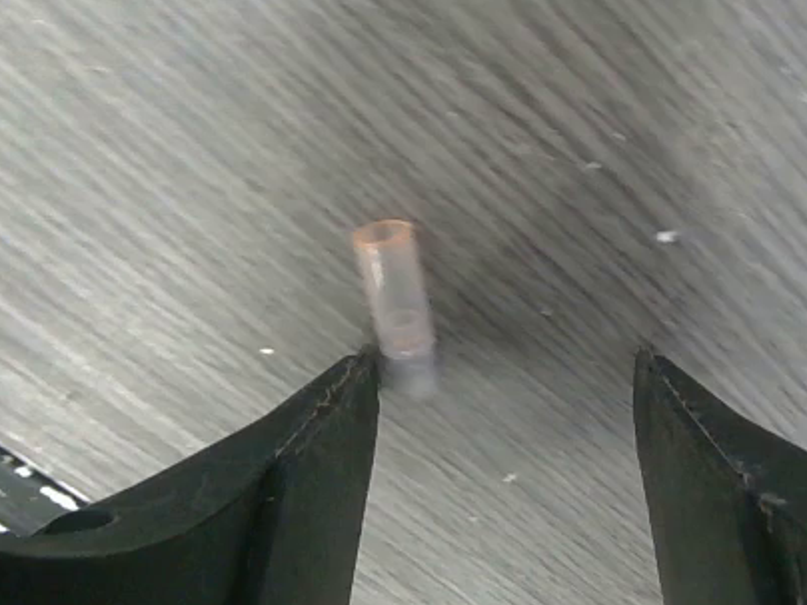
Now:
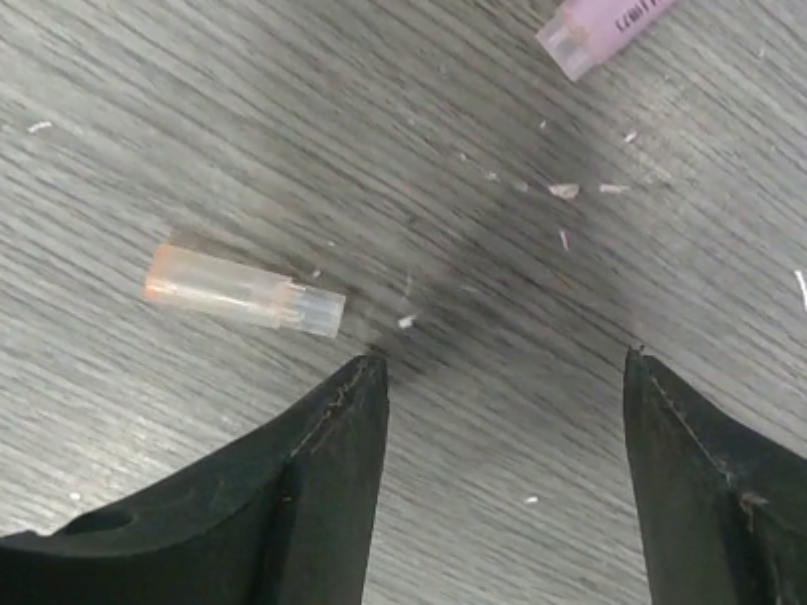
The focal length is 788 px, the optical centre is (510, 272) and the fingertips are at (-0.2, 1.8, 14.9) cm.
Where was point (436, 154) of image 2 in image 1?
[759, 63]
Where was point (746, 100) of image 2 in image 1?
out of view
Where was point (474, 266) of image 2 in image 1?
[756, 192]
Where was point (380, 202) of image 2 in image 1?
[685, 102]
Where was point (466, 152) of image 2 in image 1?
[790, 68]
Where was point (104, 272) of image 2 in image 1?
[375, 118]
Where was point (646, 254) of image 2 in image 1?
out of view
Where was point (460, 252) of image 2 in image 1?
[747, 174]
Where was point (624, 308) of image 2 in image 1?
out of view
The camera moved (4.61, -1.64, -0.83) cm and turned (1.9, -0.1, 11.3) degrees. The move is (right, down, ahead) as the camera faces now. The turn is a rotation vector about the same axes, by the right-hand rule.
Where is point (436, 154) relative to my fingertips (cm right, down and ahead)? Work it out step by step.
Match in image 1: (759, 63)
Lens distortion: small
Without the rotation = (759, 63) rotated by (-1.9, 0.1, -11.3) degrees = (715, 46)
Disparity in x = 715 − 436 = 279 px
Pixels from centre = 715 − 510 = 205 px
Depth = (focal length × move right − pixels from centre × move ahead) / disparity = (788 × 4.61 − 205 × (-0.83)) / 279 = (3632.68 − (-170.15)) / 279 = 3802.83 / 279 = 13.6 cm
Right of the camera = (x − centre x) × depth / focal length = (436 − 510) × 13.6 / 788 = -1.3 cm
Down from the camera = (y − centre y) × depth / focal length = (154 − 272) × 13.6 / 788 = -2.0 cm
Offset = (right, down, depth) − fingertips = (-1.3, -2.0, 13.6) − (-0.2, 1.8, 14.9) = (-1.1, -3.8, -1.3) cm
If I closed now, would that point be between the fingertips? no
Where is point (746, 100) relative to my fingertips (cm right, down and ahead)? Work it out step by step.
Match in image 1: out of view, so can't triangulate
Estimated depth ≈ 13.6 cm
Right of the camera = (x − centre x) × depth / focal length = (746 − 510) × 13.6 / 788 = 4.1 cm
Down from the camera = (y − centre y) × depth / focal length = (100 − 272) × 13.6 / 788 = -3.0 cm
Offset = (right, down, depth) − fingertips = (4.1, -3.0, 13.6) − (-0.2, 1.8, 14.9) = (4.3, -4.8, -1.3) cm
If I closed now, would that point be between the fingertips? no
